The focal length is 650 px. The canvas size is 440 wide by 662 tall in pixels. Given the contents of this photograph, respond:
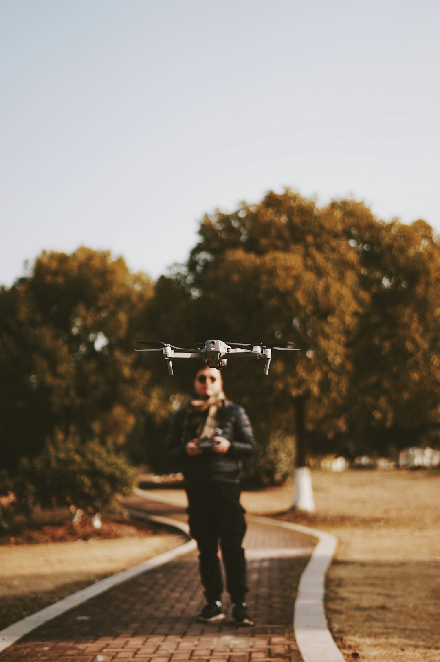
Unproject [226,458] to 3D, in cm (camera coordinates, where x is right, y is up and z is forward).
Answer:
(5, -103, 528)

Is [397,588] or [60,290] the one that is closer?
[397,588]

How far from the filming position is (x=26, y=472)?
1220 centimetres

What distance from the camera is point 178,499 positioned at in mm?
22562

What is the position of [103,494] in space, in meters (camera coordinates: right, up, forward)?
(-2.23, -3.13, 12.41)

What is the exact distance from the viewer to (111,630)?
16.6ft

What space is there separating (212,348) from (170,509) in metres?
16.0

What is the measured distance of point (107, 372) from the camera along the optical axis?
25547 mm

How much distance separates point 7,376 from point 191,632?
21002mm

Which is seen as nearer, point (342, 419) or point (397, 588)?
point (397, 588)

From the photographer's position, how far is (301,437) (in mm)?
15938

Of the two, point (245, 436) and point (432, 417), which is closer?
point (245, 436)

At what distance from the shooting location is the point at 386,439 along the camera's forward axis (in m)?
52.5

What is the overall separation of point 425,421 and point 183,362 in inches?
254

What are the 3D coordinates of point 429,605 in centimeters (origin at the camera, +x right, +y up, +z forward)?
(194, -254, 602)

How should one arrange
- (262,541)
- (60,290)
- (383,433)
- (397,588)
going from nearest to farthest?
(397,588), (262,541), (60,290), (383,433)

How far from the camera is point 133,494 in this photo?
12.9 meters

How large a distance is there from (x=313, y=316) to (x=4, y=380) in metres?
15.2

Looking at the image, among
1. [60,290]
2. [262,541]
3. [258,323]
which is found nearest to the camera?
[262,541]

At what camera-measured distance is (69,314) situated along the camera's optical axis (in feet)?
84.9

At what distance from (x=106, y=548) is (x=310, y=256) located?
24.7 feet

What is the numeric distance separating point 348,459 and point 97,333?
39947mm

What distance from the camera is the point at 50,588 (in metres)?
6.99
